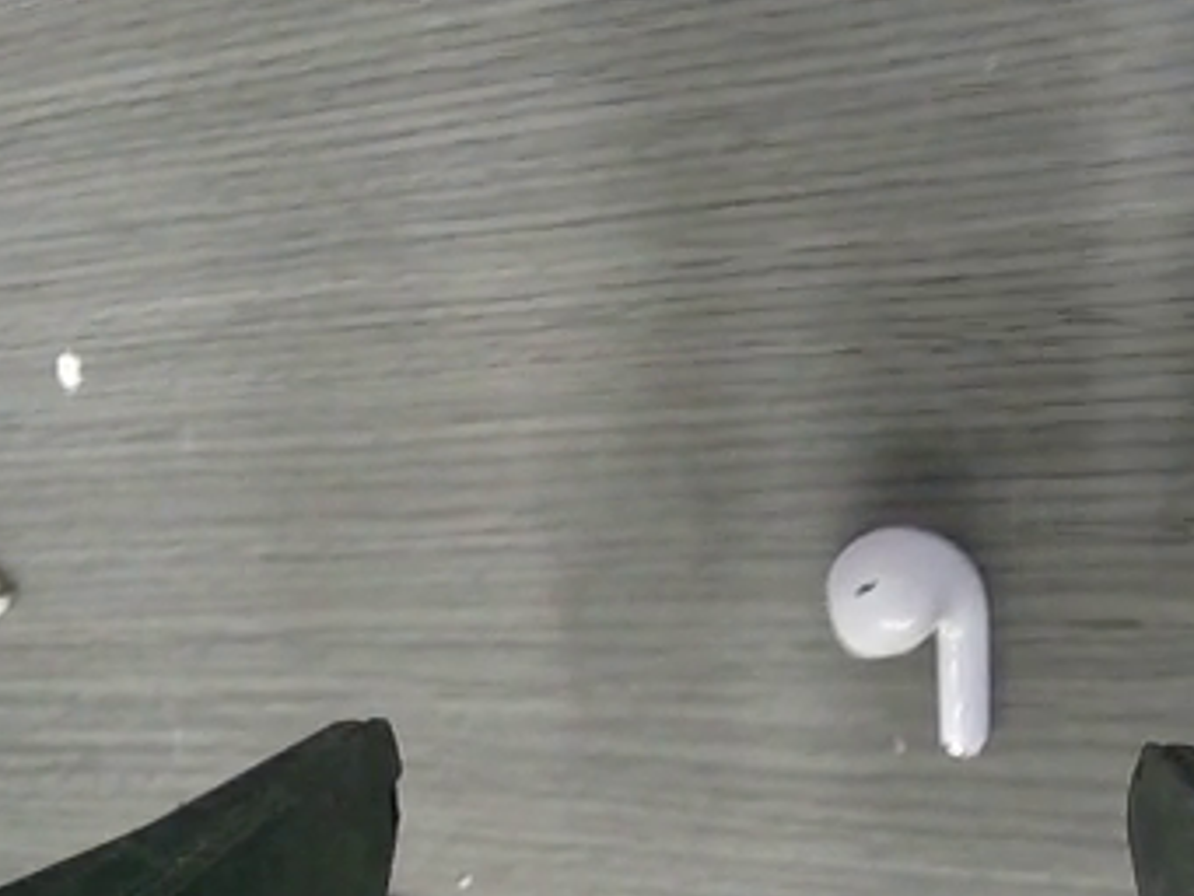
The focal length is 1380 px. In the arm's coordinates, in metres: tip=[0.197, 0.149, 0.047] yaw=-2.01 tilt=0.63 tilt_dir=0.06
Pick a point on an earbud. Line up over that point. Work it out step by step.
Earbud: pixel (905, 586)
Going straight down, the gripper lands at: (848, 674)
Error right in the image: about 0.009 m
Error up in the image: about 0.016 m
Image right, in the arm's axes = (cos(yaw), sin(yaw)) = (cos(-2.01), sin(-2.01)) = (-0.425, -0.905)
Image up, in the arm's axes = (-sin(yaw), cos(yaw)) = (0.905, -0.425)
Move = error right * image right + error up * image up = 0.009 * (-0.425, -0.905) + 0.016 * (0.905, -0.425) = (0.011, -0.015) m
Target = tip + move = (0.197, 0.149) + (0.011, -0.015) = (0.208, 0.134) m
Distance to move = sqrt(0.011^2 + (-0.015)^2) = 0.019 m
Lined up already (within 0.02 m)? 0.019 < 0.02, so yes
